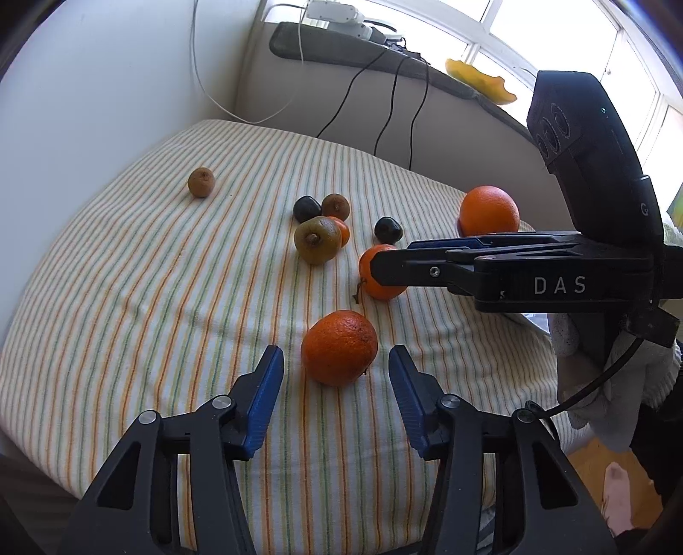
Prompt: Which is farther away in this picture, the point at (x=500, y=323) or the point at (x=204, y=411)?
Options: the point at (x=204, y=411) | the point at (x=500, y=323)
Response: the point at (x=500, y=323)

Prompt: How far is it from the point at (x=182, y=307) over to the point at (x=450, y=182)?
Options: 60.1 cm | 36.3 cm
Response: 60.1 cm

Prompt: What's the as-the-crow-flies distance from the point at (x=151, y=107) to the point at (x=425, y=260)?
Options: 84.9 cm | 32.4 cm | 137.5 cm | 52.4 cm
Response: 32.4 cm

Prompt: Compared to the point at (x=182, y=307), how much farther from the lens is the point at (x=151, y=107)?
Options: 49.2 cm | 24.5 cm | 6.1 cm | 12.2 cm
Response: 6.1 cm

